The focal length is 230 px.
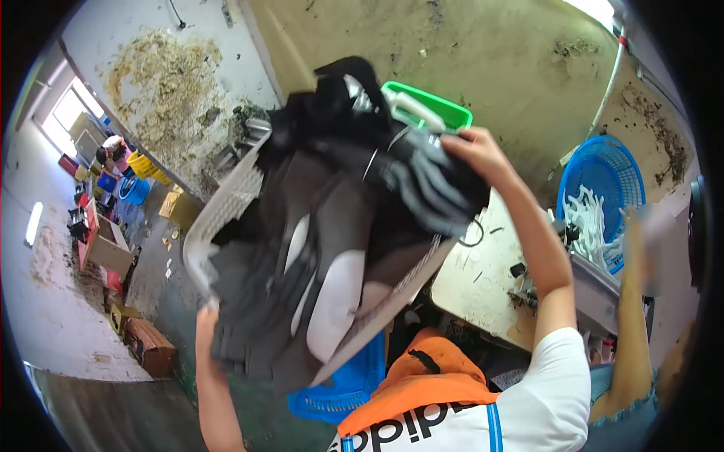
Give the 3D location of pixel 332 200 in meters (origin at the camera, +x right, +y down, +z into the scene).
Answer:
(-0.028, -0.046, 0.315)

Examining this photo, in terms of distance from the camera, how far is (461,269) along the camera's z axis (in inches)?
26.49

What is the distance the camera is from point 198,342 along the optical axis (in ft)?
0.924

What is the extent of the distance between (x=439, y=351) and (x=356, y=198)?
0.479 m

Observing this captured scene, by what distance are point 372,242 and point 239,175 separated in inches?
10.32

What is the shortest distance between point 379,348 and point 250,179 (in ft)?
2.723

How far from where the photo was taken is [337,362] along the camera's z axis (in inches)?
12.37

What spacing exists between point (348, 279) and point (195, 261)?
0.965ft

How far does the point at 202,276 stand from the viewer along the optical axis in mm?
349

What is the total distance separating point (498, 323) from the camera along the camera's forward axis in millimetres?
576

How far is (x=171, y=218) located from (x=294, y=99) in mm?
2263

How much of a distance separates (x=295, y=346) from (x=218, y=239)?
0.876 feet

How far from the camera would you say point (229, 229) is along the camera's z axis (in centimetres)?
42.1

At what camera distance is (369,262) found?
1.114ft

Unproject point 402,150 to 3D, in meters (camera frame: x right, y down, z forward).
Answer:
(0.075, -0.125, 0.325)

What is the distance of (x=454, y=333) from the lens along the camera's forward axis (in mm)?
1193

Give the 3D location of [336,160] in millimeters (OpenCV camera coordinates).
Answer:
(-23, -105, 322)

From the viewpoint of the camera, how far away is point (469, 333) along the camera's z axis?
3.691 ft
